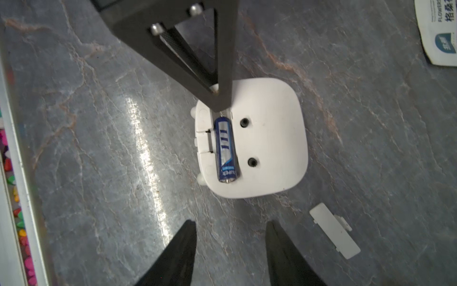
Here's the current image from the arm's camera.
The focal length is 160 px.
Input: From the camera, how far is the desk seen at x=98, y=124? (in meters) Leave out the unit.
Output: 0.159
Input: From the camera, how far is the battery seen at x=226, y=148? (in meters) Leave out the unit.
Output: 0.121
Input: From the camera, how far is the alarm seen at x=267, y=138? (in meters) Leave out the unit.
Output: 0.126
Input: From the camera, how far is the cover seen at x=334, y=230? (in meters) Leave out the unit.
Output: 0.163
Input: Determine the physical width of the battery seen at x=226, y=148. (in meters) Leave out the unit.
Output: 0.013
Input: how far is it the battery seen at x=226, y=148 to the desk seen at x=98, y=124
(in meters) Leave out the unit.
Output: 0.135
